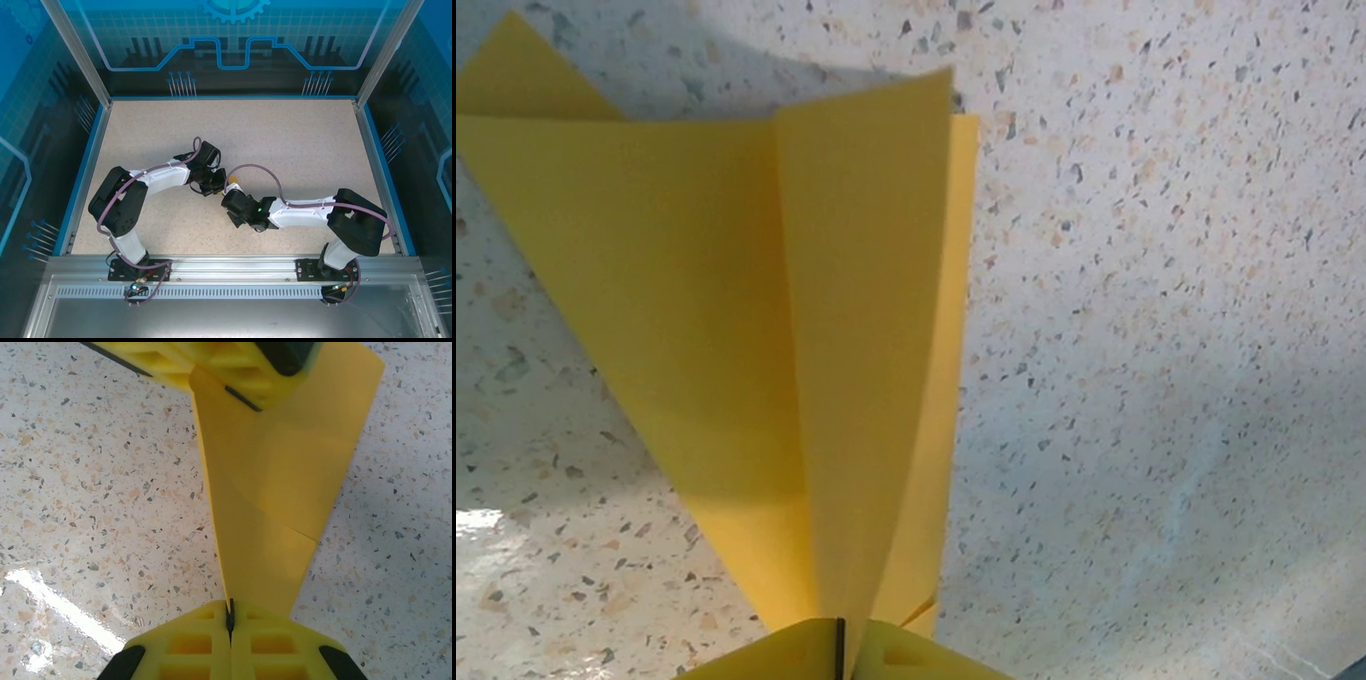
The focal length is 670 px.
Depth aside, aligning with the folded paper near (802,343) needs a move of 7mm left and 34mm up.
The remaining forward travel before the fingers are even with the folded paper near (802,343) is 32mm.
